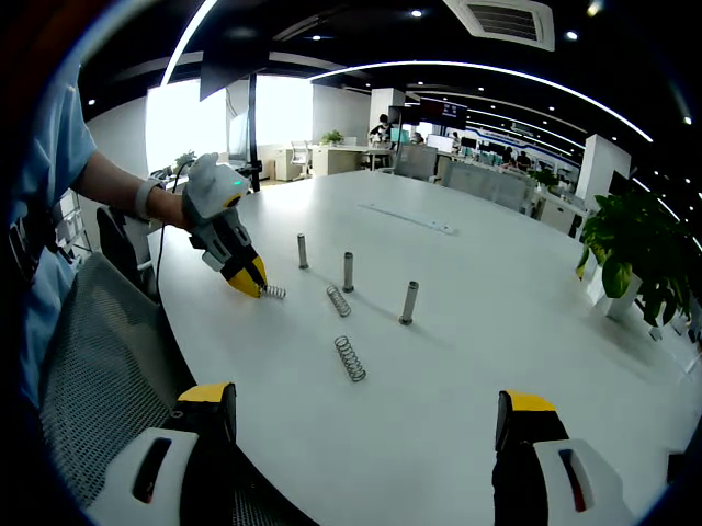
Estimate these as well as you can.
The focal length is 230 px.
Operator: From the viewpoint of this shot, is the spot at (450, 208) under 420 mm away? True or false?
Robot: false
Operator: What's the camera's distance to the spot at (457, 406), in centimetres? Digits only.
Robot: 19.3
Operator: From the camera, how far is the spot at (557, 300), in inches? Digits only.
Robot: 13.3
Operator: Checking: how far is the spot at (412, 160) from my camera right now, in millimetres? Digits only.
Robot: 2349
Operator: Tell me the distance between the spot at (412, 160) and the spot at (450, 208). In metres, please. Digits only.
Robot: 1.984
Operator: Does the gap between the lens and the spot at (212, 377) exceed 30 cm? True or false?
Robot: false
